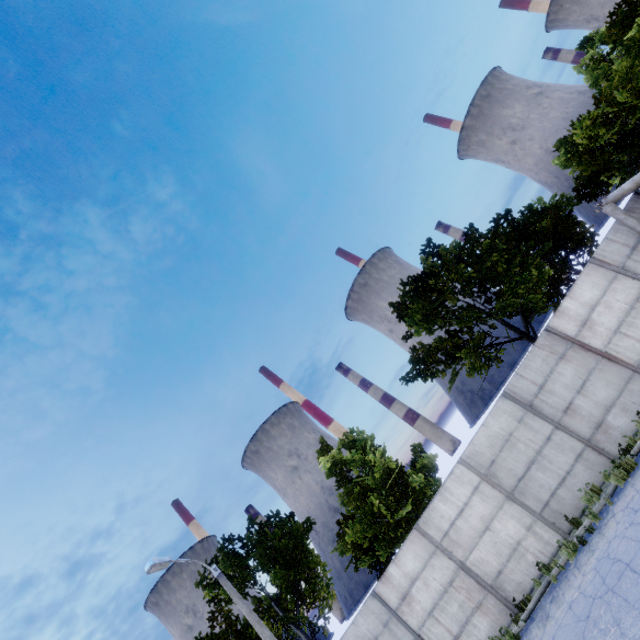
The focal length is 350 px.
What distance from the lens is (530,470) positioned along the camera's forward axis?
39.5 feet

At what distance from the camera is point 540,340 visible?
13.0 m

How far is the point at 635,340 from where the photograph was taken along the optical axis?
11.9 meters

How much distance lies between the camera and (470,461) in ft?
41.8

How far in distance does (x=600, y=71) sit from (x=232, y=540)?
1173 inches

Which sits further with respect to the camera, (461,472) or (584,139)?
(584,139)

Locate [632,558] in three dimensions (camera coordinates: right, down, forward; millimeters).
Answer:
(7117, 5419, 8086)

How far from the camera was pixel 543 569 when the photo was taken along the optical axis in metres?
10.9

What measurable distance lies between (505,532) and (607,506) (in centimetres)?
314

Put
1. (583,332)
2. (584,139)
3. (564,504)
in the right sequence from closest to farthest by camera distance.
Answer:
1. (564,504)
2. (583,332)
3. (584,139)

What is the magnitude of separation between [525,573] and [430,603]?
3.34 meters

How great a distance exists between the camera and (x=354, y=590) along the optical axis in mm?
74967

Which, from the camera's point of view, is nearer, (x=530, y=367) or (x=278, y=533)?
(x=530, y=367)

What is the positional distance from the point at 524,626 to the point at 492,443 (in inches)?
203

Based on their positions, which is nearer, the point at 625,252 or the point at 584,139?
the point at 625,252

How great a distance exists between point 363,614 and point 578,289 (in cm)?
1418

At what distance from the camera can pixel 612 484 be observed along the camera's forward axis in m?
10.5

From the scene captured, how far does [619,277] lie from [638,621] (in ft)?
33.5

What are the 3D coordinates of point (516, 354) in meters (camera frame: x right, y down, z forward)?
(40.53, 7.11, 72.91)

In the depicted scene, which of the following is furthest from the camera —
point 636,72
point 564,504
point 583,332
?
point 636,72

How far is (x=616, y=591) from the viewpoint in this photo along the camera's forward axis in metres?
7.93

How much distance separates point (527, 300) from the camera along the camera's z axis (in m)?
14.5

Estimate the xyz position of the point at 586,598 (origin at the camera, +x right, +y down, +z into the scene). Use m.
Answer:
(6.54, 6.83, 8.68)
